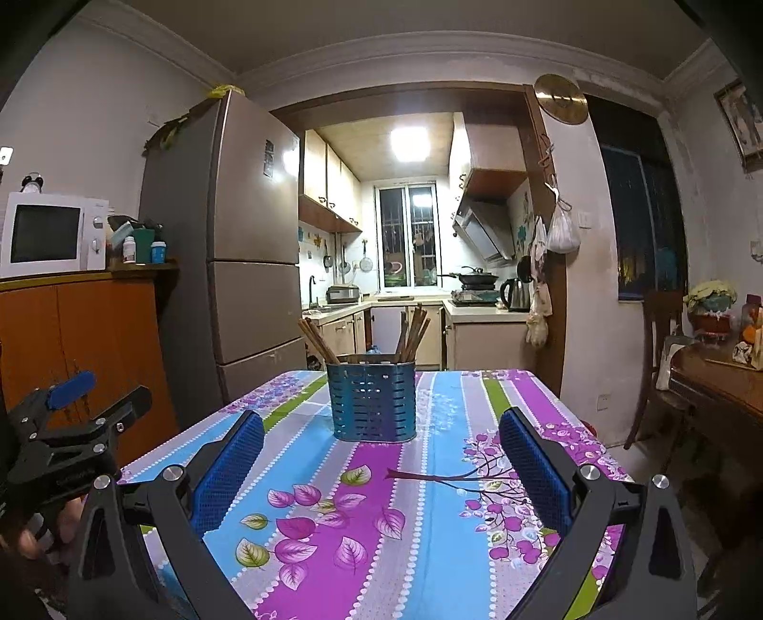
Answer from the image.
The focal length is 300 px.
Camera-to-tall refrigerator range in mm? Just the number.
805

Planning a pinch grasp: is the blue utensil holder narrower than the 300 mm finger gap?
Yes.

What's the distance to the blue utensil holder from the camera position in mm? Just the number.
457

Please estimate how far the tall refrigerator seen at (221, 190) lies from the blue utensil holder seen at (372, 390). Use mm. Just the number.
834

